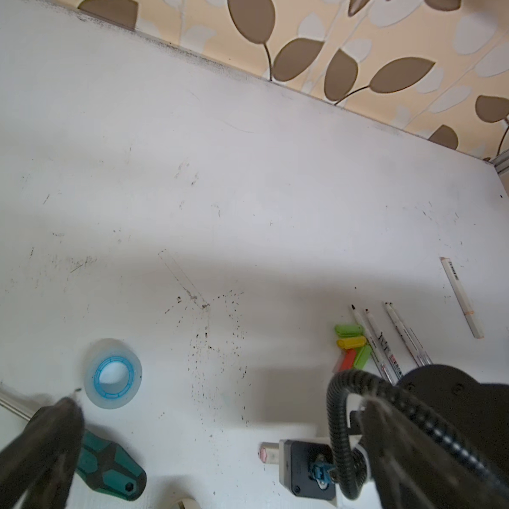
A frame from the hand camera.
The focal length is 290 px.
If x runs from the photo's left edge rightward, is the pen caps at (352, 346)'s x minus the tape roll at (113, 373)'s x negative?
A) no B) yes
A) no
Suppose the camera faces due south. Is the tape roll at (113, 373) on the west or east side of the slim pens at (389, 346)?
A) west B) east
B) east
